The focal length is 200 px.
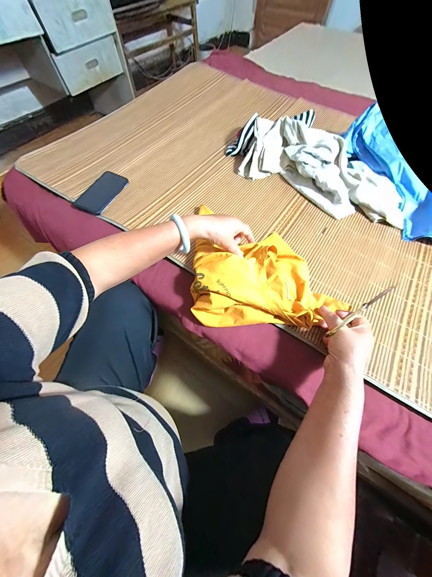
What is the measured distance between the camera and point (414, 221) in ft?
1.847

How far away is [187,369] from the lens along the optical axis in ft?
2.628

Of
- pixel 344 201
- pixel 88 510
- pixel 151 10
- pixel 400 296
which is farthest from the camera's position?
pixel 151 10

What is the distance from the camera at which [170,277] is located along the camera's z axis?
46.9 centimetres

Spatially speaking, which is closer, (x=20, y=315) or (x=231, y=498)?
(x=20, y=315)

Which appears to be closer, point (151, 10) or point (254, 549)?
point (254, 549)

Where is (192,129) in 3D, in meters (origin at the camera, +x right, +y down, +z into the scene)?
(-0.088, -0.596, 0.742)

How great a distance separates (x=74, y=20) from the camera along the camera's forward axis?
923mm

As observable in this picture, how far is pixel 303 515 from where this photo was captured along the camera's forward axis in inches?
8.62

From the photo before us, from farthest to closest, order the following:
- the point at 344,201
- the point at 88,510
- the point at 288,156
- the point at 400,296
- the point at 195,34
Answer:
the point at 195,34
the point at 288,156
the point at 344,201
the point at 400,296
the point at 88,510

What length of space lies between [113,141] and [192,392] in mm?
957

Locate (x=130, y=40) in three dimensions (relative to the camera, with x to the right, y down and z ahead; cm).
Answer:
(-62.1, -180.0, 143.3)

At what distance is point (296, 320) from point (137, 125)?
2.897 ft

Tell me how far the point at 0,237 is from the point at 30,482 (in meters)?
1.640

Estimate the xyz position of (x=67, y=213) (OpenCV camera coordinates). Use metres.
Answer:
(-0.421, -0.214, 0.561)

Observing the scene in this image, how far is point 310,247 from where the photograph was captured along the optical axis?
516 mm

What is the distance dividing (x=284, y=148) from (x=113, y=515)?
0.849 metres

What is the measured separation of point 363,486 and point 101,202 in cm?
99.4

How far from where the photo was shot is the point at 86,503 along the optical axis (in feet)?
0.577

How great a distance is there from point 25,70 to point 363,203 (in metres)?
1.812

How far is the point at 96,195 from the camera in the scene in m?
0.558

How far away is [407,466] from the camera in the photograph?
314 mm

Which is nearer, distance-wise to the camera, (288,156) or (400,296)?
(400,296)
